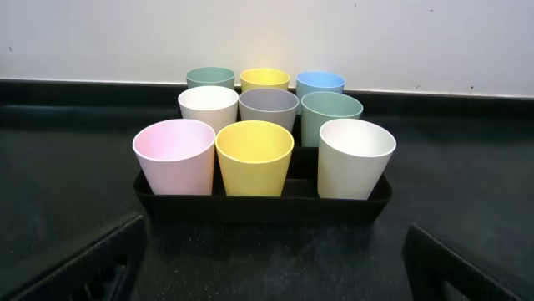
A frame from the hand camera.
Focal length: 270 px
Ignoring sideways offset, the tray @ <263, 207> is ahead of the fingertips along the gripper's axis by 0.140 meters.
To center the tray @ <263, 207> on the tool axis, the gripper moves 0.007 meters to the left and 0.092 meters down.
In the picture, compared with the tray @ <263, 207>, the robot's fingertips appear lower.
